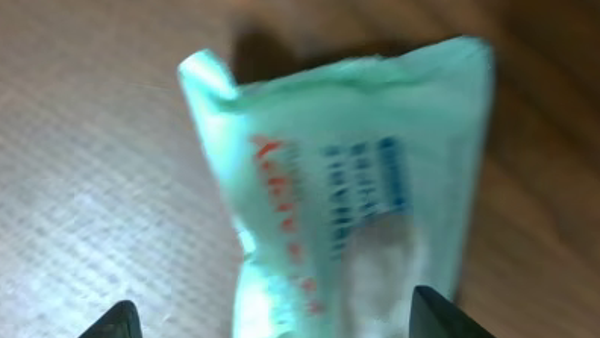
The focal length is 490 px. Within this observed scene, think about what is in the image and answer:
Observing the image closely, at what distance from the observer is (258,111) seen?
10.3 centimetres

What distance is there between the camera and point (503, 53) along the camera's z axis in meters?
0.142

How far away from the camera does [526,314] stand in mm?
155

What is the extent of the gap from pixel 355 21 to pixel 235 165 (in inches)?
2.41

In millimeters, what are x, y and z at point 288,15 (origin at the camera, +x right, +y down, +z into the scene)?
(-3, -43, 139)

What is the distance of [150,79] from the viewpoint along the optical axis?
0.459 ft

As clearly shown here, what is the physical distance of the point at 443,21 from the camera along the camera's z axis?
14.1 centimetres

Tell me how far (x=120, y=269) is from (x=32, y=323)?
35mm

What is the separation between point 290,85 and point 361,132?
0.061 ft

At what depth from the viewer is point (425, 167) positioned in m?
0.111

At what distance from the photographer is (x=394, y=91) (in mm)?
110

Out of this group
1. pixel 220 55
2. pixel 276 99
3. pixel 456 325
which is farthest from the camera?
pixel 220 55

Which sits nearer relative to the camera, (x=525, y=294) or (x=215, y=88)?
(x=215, y=88)

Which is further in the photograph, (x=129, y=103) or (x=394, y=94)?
(x=129, y=103)

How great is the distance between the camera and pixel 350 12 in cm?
13.9

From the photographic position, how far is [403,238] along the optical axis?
0.109 metres

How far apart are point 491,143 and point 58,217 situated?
0.131 m

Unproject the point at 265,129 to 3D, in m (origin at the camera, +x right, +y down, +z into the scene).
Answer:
(-0.007, -0.008, 0.103)

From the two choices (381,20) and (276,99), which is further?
(381,20)

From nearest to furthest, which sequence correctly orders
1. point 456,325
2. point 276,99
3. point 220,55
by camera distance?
point 456,325 < point 276,99 < point 220,55

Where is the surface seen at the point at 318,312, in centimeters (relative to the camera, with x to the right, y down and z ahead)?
(0.4, 3.1, 10.8)

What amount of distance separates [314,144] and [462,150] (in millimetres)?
38

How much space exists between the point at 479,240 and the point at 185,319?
9.2 cm
